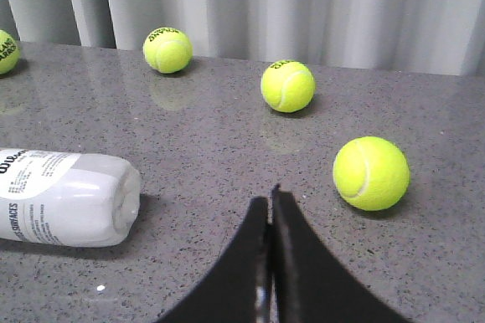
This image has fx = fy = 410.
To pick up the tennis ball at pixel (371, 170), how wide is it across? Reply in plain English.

Around 6.5 cm across.

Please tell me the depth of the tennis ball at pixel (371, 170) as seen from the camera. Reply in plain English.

Looks like 35.3 cm.

